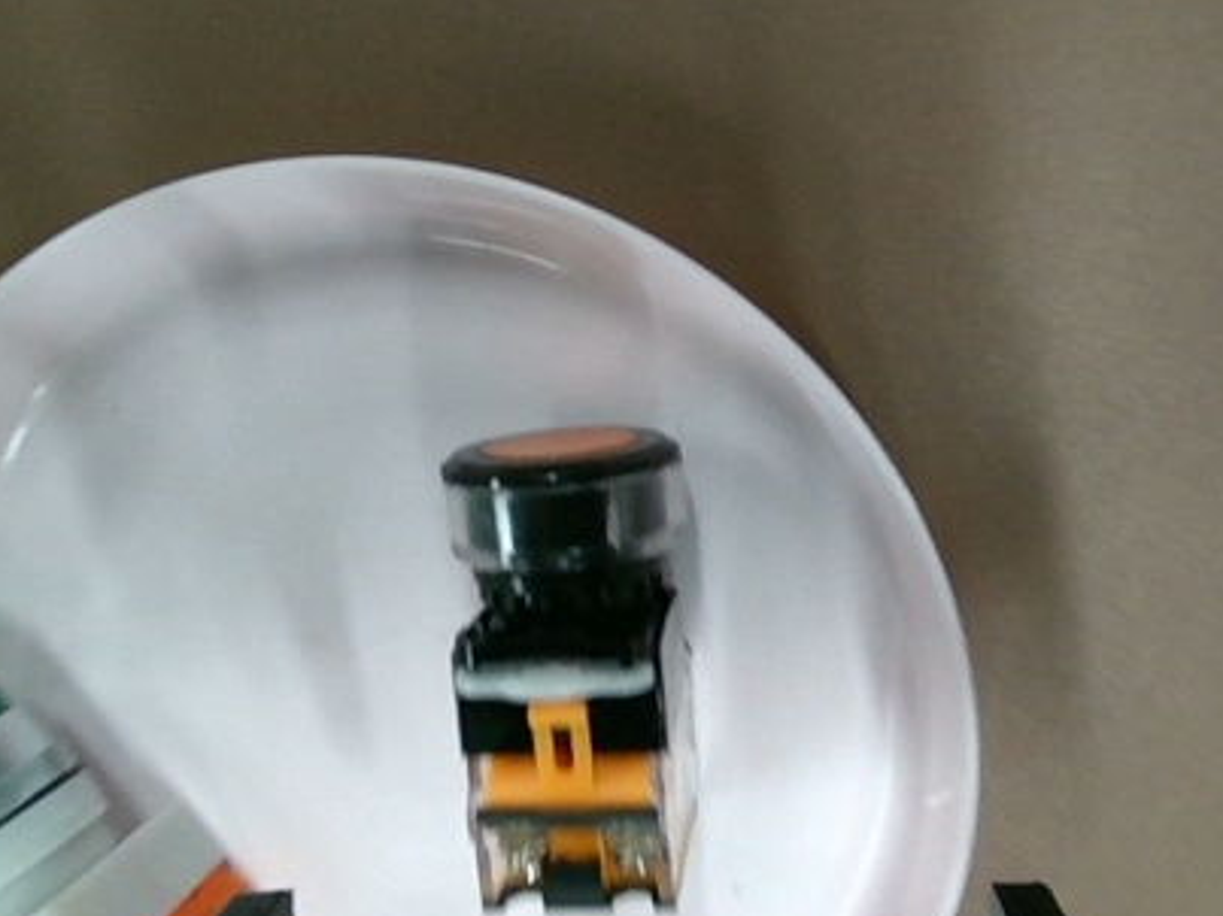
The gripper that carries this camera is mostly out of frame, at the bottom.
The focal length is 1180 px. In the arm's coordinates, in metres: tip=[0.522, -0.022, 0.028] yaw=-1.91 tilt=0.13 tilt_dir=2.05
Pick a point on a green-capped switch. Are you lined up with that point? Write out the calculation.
Green-capped switch: at (4, 853)
Going straight down, the gripper lands at: (647, 890)
Error right in the image ≈ -0.105 m
Error up in the image ≈ -0.004 m
Image right, in the arm's axes = (cos(yaw), sin(yaw)) = (cos(-1.91), sin(-1.91)) = (-0.333, -0.943)
Image up, in the arm's axes = (-sin(yaw), cos(yaw)) = (0.943, -0.333)
Move = error right × image right + error up × image up = -0.105 × (-0.333, -0.943) + (-0.004) × (0.943, -0.333) = (0.031, 0.100) m
Target = tip + move = (0.522, -0.022) + (0.031, 0.100) = (0.553, 0.078) m
Distance to move = √(0.031² + 0.100²) = 0.105 m
Lined up (within 0.02 m)? 0.105 ≥ 0.02, so no
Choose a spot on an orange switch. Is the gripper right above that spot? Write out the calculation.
Orange switch: at (562, 674)
Going straight down, the gripper lands at: (647, 890)
Error right in the image ≈ -0.010 m
Error up in the image ≈ 0.034 m
Image right, in the arm's axes = (cos(yaw), sin(yaw)) = (cos(-1.91), sin(-1.91)) = (-0.333, -0.943)
Image up, in the arm's axes = (-sin(yaw), cos(yaw)) = (0.943, -0.333)
Move = error right × image right + error up × image up = -0.010 × (-0.333, -0.943) + 0.034 × (0.943, -0.333) = (0.035, -0.002) m
Target = tip + move = (0.522, -0.022) + (0.035, -0.002) = (0.557, -0.024) m
Distance to move = √(0.035² + (-0.002)²) = 0.035 m
Lined up (within 0.02 m)? 0.035 ≥ 0.02, so no
